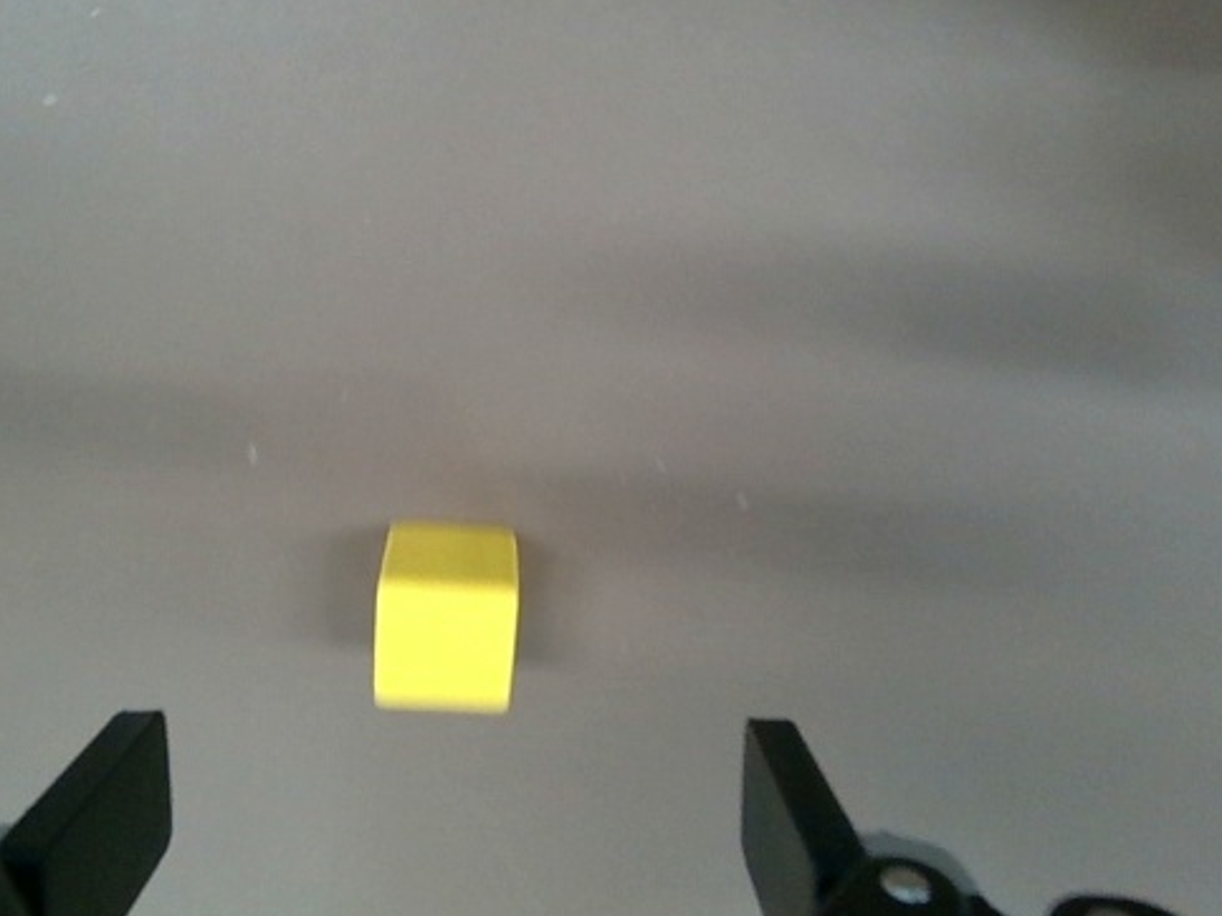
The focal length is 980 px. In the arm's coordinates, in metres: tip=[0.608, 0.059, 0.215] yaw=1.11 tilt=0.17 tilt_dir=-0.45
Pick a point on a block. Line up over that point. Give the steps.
Block: at (444, 618)
Where the gripper would land: (493, 386)
Gap right in the picture ≈ -0.018 m
Gap up in the picture ≈ -0.072 m
Picture right, in the arm's axes = (cos(yaw), sin(yaw)) = (cos(1.11), sin(1.11)) = (0.445, 0.896)
Picture up, in the arm's axes = (-sin(yaw), cos(yaw)) = (-0.896, 0.445)
Move = gap right × picture right + gap up × picture up = -0.018 × (0.445, 0.896) + (-0.072) × (-0.896, 0.445) = (0.057, -0.048) m
New position = tip + move = (0.608, 0.059) + (0.057, -0.048) = (0.665, 0.011) m
Distance to move = √(0.057² + (-0.048)²) = 0.075 m
Already lined up (within 0.02 m)? 0.075 ≥ 0.02, so no
